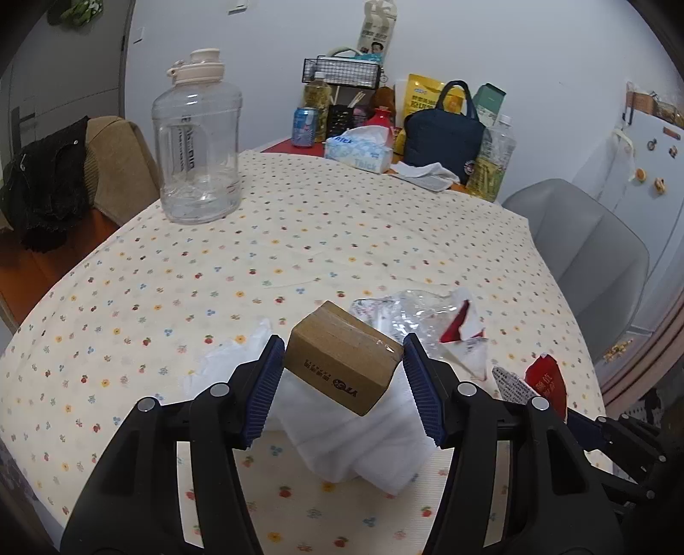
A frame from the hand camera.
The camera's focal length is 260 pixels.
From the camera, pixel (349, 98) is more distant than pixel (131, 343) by 57 centimetres.
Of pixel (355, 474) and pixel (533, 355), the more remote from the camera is pixel (533, 355).
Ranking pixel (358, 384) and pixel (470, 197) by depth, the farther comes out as pixel (470, 197).
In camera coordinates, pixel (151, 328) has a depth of 18 centimetres.
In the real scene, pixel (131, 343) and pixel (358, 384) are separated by 19 centimetres, point to point.
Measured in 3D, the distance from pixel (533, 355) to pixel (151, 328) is 37 centimetres.
